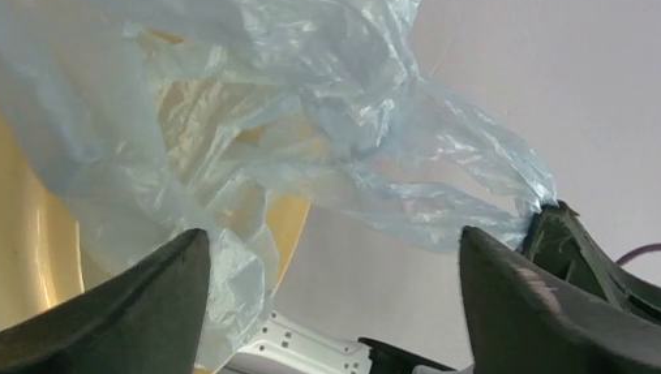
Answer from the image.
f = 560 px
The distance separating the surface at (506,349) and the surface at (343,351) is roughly fifty-five centimetres.
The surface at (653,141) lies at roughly seventy-one centimetres from the camera.
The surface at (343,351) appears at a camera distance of sixty-three centimetres.
